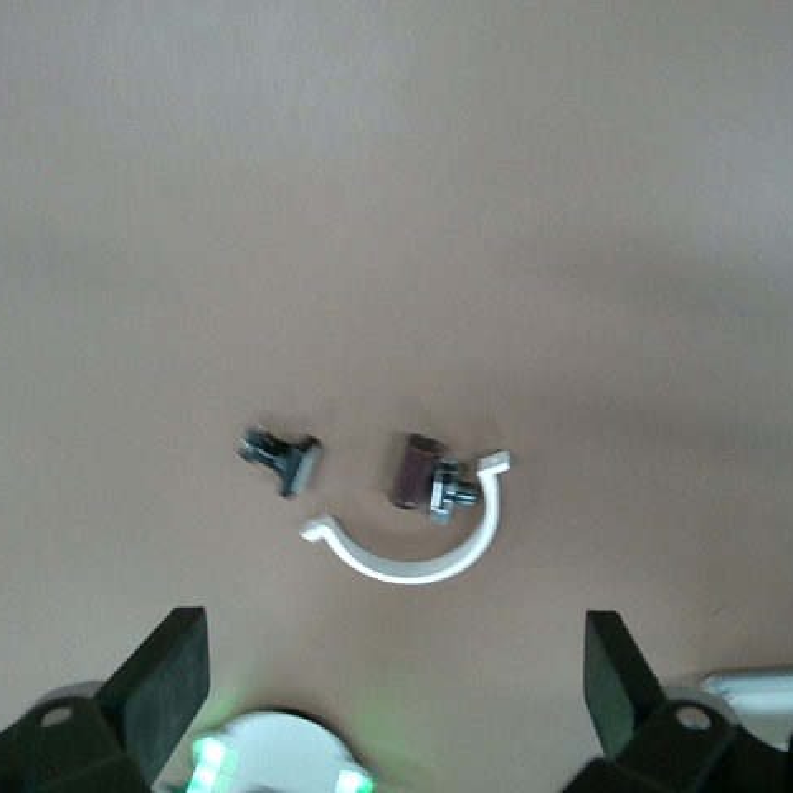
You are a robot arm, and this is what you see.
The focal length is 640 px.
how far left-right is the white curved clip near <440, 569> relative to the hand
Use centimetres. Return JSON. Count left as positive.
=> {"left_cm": -1.3}
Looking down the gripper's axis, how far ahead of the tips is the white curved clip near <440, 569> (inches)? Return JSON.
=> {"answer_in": 16.4}
